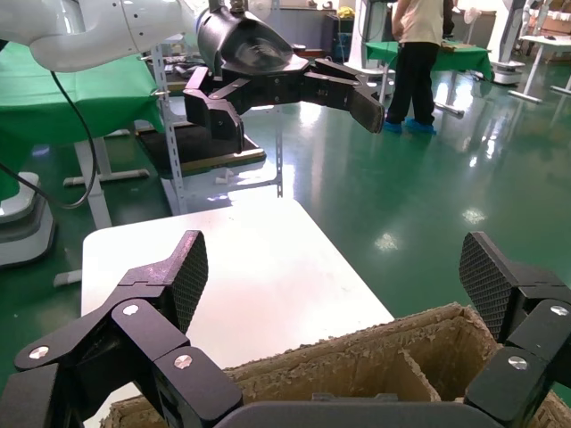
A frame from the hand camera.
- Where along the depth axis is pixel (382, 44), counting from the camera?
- approximately 373.4 cm
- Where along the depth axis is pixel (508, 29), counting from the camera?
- approximately 501.7 cm
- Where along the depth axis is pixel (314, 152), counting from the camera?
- approximately 315.0 cm
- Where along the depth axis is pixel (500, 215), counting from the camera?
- approximately 238.4 cm
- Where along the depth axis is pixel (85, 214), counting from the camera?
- approximately 217.2 cm
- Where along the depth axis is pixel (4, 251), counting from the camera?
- approximately 172.5 cm
